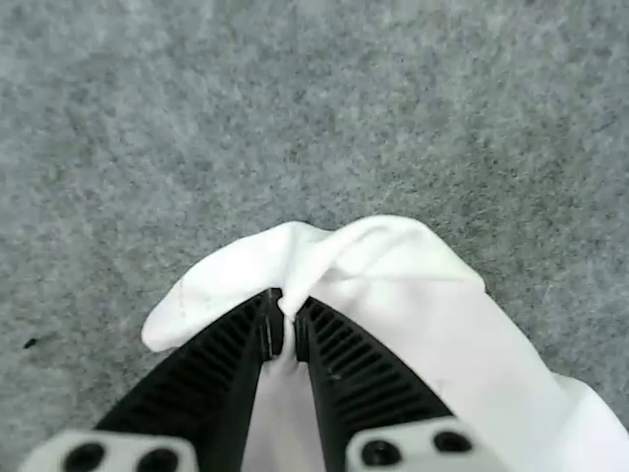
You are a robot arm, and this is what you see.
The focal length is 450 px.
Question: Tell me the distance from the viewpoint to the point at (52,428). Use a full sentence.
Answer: The point at (52,428) has a depth from the camera of 0.144 meters.

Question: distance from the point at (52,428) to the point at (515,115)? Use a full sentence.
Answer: In the real scene, the point at (52,428) and the point at (515,115) are separated by 0.172 meters, point to point.

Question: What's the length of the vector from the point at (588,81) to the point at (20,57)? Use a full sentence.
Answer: The point at (20,57) lies at a distance from the point at (588,81) of about 0.154 meters.

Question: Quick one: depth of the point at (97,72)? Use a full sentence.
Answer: In camera coordinates, the point at (97,72) has a depth of 0.115 meters.

